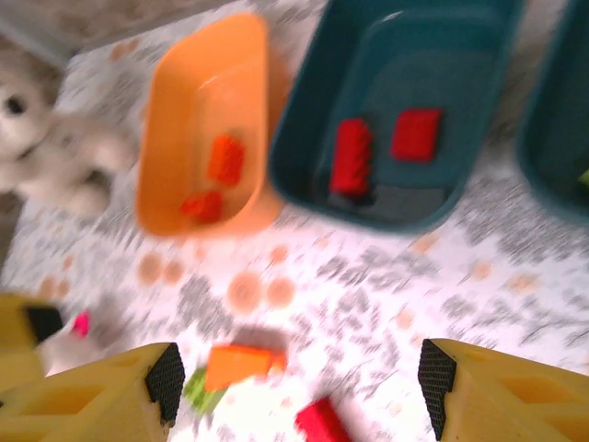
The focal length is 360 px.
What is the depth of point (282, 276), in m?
0.353
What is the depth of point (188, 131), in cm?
45.8
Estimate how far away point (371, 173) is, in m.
0.332
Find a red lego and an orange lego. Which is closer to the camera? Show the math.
Red lego: at (416, 133), depth ≈ 30.3 cm
Orange lego: at (225, 165), depth ≈ 38.4 cm
Depths: 30.3 < 38.4
Answer: red lego
